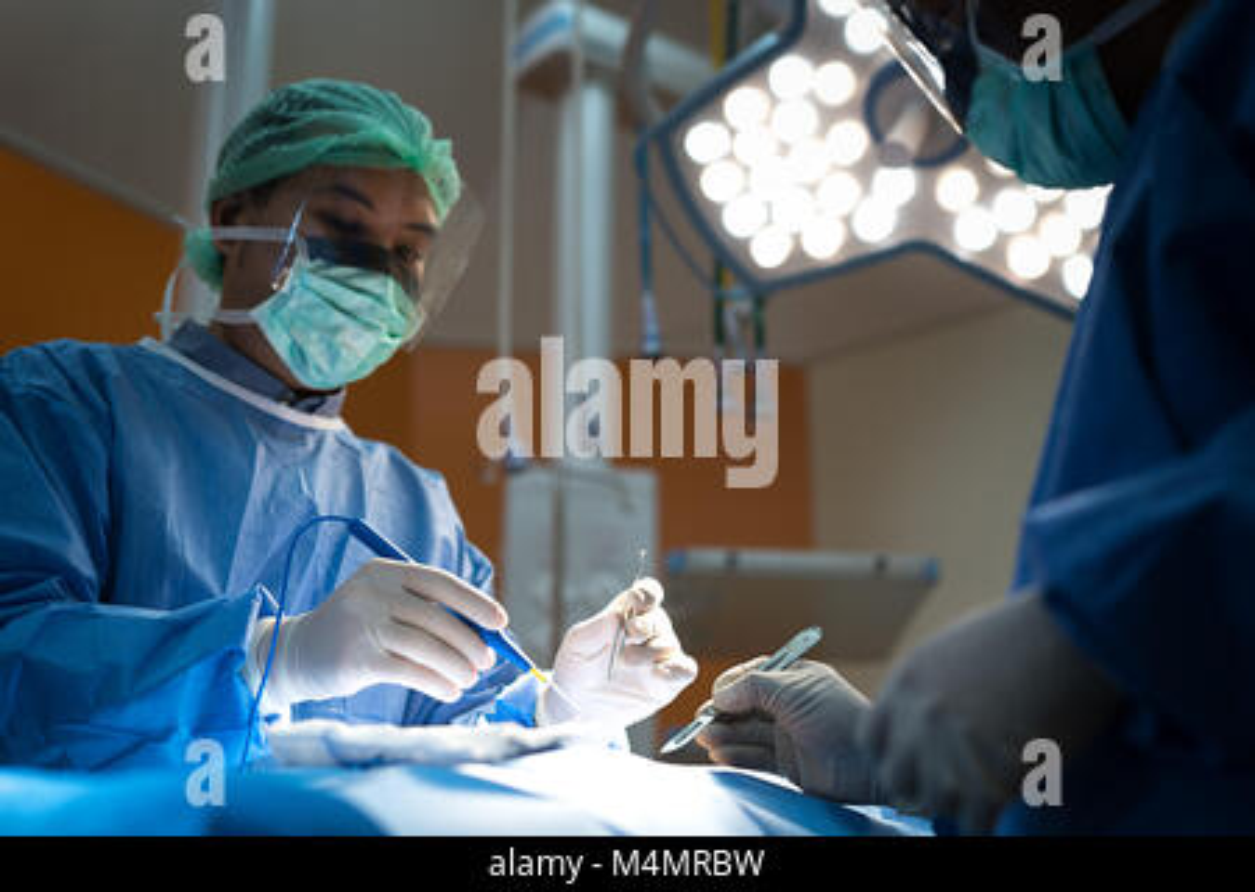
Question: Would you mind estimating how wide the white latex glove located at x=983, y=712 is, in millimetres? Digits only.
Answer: 98

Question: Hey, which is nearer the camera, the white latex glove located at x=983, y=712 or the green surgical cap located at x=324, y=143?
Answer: white latex glove

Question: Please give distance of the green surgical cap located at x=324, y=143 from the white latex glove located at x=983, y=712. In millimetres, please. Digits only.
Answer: 867

